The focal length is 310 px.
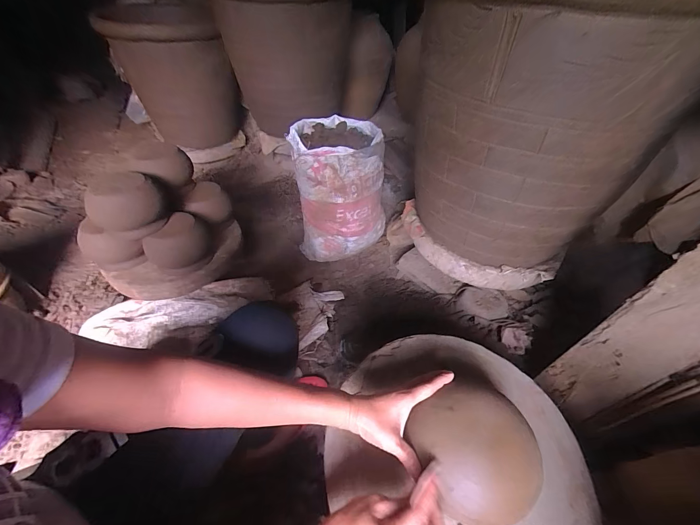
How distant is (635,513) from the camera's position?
411 mm

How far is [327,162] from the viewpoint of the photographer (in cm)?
86.4

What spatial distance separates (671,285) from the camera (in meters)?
0.39

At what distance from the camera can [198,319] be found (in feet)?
2.83

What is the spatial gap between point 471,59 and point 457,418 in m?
0.51

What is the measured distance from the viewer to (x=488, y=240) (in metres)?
0.65

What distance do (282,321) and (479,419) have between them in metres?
0.28

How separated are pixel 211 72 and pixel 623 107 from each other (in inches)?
48.20

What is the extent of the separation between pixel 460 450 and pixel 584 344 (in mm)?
325

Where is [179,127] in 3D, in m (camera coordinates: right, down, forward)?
(-0.696, -0.551, 1.263)

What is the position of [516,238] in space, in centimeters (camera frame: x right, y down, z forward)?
(33.4, -4.9, 62.3)

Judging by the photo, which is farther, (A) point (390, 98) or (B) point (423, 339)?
(A) point (390, 98)

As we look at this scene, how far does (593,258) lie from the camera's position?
945 millimetres

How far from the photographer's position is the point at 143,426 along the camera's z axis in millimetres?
298

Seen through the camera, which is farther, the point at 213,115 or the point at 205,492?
the point at 213,115

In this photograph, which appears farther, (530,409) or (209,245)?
(209,245)

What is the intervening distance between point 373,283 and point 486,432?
68.7 cm

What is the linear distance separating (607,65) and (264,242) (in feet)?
3.36

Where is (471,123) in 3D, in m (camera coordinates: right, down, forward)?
(0.200, -0.229, 0.509)

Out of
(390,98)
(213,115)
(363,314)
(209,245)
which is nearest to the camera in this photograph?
(209,245)

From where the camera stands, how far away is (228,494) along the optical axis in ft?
1.78

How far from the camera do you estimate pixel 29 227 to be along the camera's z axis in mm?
1158

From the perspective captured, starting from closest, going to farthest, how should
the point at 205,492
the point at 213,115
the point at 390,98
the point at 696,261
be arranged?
the point at 696,261 → the point at 205,492 → the point at 213,115 → the point at 390,98
